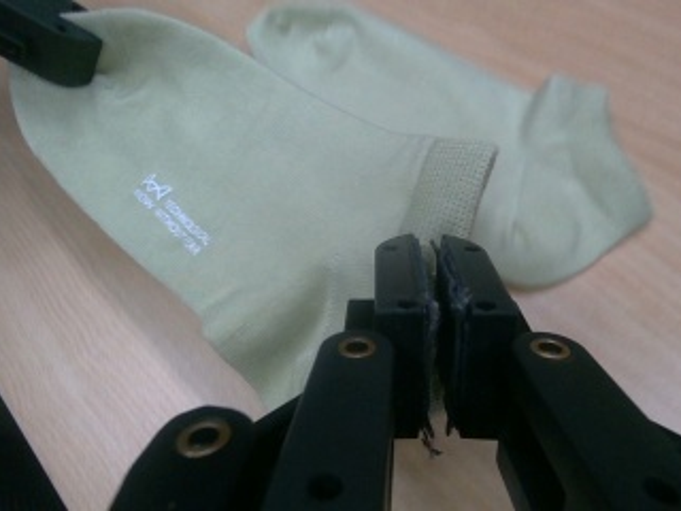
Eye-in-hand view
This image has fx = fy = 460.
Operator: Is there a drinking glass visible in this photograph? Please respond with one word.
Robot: No
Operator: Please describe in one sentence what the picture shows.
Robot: Black robotic gripper jaws hold the cuff of a pale green sock, with another similar sock lying behind it on a light wood-grain surface.
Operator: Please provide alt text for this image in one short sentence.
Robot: A black gripper grasps one of two pale green socks on a wooden surface.
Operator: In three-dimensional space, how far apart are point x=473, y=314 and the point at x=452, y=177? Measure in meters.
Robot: The 3D distance between point x=473, y=314 and the point at x=452, y=177 comes to 0.045 m.
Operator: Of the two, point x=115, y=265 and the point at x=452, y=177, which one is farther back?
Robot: From the camera's viewpoint, the farther of point x=115, y=265 and the point at x=452, y=177 is point x=115, y=265.
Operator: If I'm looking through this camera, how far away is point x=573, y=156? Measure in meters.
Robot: The camera sees point x=573, y=156 at a depth of 0.189 m.
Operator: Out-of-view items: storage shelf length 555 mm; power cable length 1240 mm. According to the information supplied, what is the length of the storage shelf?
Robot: 555 mm
